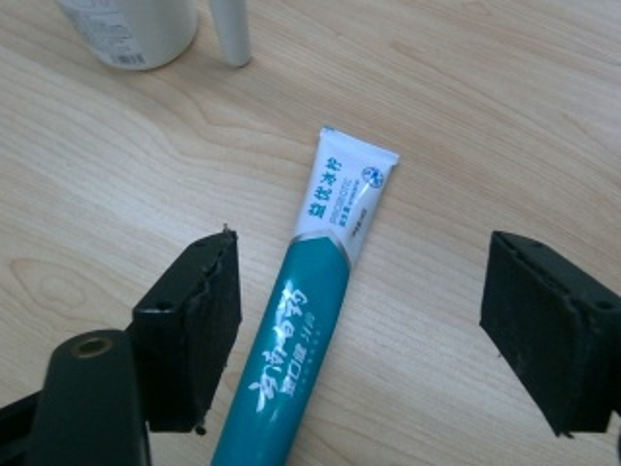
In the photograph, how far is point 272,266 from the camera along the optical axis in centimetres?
22.3

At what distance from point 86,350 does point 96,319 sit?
16.3cm

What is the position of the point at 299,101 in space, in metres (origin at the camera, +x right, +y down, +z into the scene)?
(-0.006, -0.080, 0.256)

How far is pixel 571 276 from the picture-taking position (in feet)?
0.24

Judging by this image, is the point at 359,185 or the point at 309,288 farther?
the point at 359,185

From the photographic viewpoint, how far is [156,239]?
8.95 inches

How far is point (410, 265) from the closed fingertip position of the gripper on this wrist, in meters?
0.12

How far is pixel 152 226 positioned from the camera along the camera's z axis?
0.23 m

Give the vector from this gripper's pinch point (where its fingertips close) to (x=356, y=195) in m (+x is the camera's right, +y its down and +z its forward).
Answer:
(0.010, -0.026, 0.107)

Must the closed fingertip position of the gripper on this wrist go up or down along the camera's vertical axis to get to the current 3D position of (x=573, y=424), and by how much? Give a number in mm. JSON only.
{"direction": "down", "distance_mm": 25}

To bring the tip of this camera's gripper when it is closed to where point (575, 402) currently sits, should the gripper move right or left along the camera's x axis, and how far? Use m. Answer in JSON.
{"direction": "right", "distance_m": 0.030}

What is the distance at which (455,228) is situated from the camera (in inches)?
9.07

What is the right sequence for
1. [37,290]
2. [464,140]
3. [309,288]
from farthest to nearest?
[464,140]
[37,290]
[309,288]

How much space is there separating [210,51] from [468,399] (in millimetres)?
249

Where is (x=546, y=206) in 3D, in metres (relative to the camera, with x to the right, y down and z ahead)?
(0.135, -0.015, 0.234)

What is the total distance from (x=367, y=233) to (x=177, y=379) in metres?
0.17

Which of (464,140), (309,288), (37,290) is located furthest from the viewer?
(464,140)

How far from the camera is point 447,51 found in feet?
0.89

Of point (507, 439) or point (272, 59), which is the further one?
point (272, 59)

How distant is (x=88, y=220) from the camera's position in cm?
23.0

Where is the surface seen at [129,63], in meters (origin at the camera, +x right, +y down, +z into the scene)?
(-0.106, -0.100, 0.250)

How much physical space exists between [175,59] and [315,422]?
22.5 centimetres

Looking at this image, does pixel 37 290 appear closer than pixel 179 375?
No

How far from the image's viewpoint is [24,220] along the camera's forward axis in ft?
0.76

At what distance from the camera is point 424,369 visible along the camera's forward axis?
20.6 cm

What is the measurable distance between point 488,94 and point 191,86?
0.603 ft

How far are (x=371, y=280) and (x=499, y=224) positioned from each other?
0.08 meters
